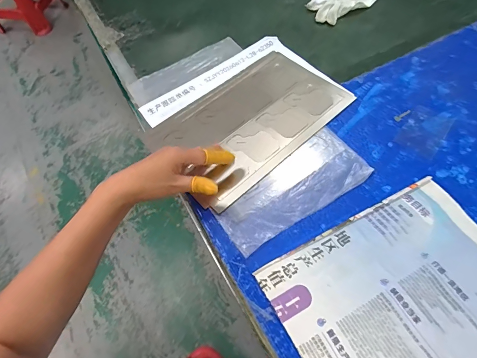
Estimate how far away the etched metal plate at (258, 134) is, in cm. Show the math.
Opposite edges: (194, 199), (331, 83)
True size ≈ 29.1 cm
Size in the image = √((331 - 194)² + (199 - 83)²) = 180 px
Focal length ≈ 310 px
Depth = focal length × true size / size in the image = 310 × 29.1 / 180 = 50.1 cm
